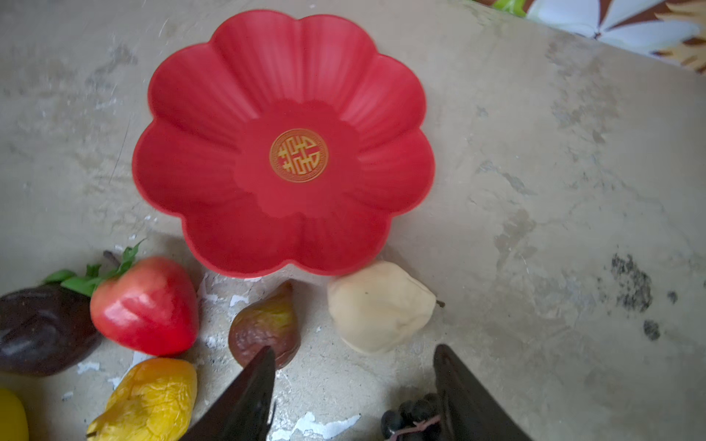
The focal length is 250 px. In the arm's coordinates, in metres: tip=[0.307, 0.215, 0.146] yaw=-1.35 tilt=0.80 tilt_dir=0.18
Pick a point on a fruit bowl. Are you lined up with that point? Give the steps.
Fruit bowl: pixel (283, 150)
Spot straight below the gripper: (345, 337)
Offset right in the image ≈ -0.064 m
Offset up in the image ≈ 0.166 m
Image right, in the arm's axes = (cos(yaw), sin(yaw)) = (cos(-1.35), sin(-1.35)) = (0.219, -0.976)
Image up, in the arm's axes = (-sin(yaw), cos(yaw)) = (0.976, 0.219)
Move = offset right · image right + offset up · image up = -0.064 · (0.219, -0.976) + 0.166 · (0.976, 0.219) = (0.148, 0.099) m
Target = tip + move = (0.307, 0.215) + (0.148, 0.099) = (0.455, 0.314) m
Length of the move = √(0.148² + 0.099²) = 0.178 m
Lined up (within 0.02 m)? 0.178 ≥ 0.02, so no
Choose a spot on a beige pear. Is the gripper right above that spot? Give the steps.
Beige pear: pixel (381, 304)
Spot straight below the gripper: (345, 337)
Offset right in the image ≈ 0.025 m
Offset up in the image ≈ 0.021 m
Image right, in the arm's axes = (cos(yaw), sin(yaw)) = (cos(-1.35), sin(-1.35)) = (0.219, -0.976)
Image up, in the arm's axes = (-sin(yaw), cos(yaw)) = (0.976, 0.219)
Move = offset right · image right + offset up · image up = 0.025 · (0.219, -0.976) + 0.021 · (0.976, 0.219) = (0.026, -0.020) m
Target = tip + move = (0.307, 0.215) + (0.026, -0.020) = (0.333, 0.195) m
Length of the move = √(0.026² + (-0.020)²) = 0.033 m
Lined up (within 0.02 m)? 0.033 ≥ 0.02, so no
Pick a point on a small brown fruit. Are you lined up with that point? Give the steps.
Small brown fruit: pixel (266, 325)
Spot straight below the gripper: (345, 337)
Offset right in the image ≈ -0.056 m
Offset up in the image ≈ 0.007 m
Image right, in the arm's axes = (cos(yaw), sin(yaw)) = (cos(-1.35), sin(-1.35)) = (0.219, -0.976)
Image up, in the arm's axes = (-sin(yaw), cos(yaw)) = (0.976, 0.219)
Move = offset right · image right + offset up · image up = -0.056 · (0.219, -0.976) + 0.007 · (0.976, 0.219) = (-0.005, 0.056) m
Target = tip + move = (0.307, 0.215) + (-0.005, 0.056) = (0.302, 0.271) m
Length of the move = √((-0.005)² + 0.056²) = 0.056 m
Lined up (within 0.02 m)? 0.056 ≥ 0.02, so no
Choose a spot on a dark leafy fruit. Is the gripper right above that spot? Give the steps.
Dark leafy fruit: pixel (391, 421)
Spot straight below the gripper: (345, 337)
Offset right in the image ≈ 0.035 m
Offset up in the image ≈ -0.057 m
Image right, in the arm's axes = (cos(yaw), sin(yaw)) = (cos(-1.35), sin(-1.35)) = (0.219, -0.976)
Image up, in the arm's axes = (-sin(yaw), cos(yaw)) = (0.976, 0.219)
Move = offset right · image right + offset up · image up = 0.035 · (0.219, -0.976) + (-0.057) · (0.976, 0.219) = (-0.048, -0.047) m
Target = tip + move = (0.307, 0.215) + (-0.048, -0.047) = (0.259, 0.168) m
Length of the move = √((-0.048)² + (-0.047)²) = 0.067 m
Lined up (within 0.02 m)? 0.067 ≥ 0.02, so no
